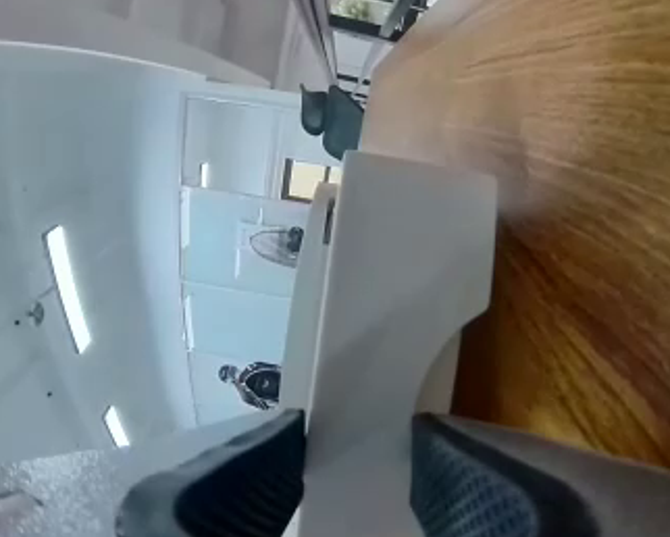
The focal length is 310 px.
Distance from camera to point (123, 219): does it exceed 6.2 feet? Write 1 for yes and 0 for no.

1

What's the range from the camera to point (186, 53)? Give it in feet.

6.8

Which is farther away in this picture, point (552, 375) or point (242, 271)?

point (242, 271)

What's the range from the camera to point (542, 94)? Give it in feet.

0.3

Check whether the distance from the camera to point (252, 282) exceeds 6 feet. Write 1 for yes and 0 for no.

1

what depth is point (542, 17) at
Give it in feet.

0.3

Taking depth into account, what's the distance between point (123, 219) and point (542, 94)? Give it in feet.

13.0

